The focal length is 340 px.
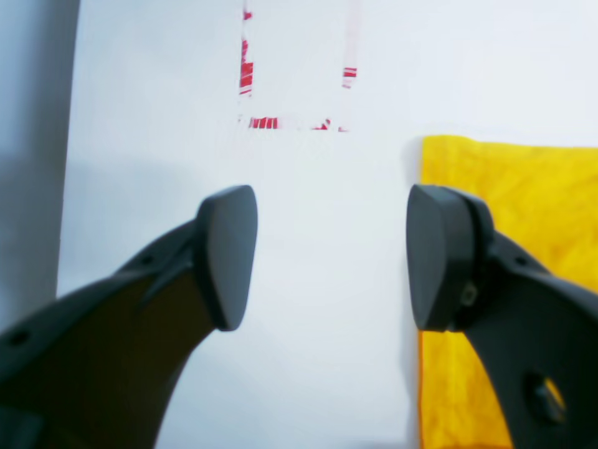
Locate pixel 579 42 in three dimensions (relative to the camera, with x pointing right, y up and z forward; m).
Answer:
(0.164, 0.107, 0.179)

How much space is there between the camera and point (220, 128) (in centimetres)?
25.1

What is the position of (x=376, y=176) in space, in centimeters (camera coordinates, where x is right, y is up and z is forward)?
(5.0, 3.1, 21.4)

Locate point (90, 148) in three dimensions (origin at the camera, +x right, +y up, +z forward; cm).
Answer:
(-15.9, 5.9, 28.2)

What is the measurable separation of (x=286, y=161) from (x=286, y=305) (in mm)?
97

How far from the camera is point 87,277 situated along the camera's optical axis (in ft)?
0.901

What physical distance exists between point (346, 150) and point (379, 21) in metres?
0.087

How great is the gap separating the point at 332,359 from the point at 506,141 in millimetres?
173

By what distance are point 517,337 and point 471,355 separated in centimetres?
14.1

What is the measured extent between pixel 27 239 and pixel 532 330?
1.739 ft

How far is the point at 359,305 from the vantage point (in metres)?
0.214

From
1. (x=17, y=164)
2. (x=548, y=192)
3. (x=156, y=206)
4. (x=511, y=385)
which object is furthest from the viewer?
(x=17, y=164)

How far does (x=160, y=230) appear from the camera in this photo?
261 mm

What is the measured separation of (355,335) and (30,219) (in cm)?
42.7

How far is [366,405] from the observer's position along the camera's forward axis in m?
0.209

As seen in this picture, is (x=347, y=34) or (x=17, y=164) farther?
(x=17, y=164)

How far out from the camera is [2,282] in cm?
43.4

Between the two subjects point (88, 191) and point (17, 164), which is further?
point (17, 164)

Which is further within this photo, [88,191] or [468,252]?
[88,191]

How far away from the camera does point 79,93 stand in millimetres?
287

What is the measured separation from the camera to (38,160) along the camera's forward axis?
43.0 centimetres

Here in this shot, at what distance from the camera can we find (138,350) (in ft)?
0.233

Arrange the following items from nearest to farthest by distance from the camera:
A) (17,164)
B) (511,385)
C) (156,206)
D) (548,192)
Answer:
(511,385) < (548,192) < (156,206) < (17,164)
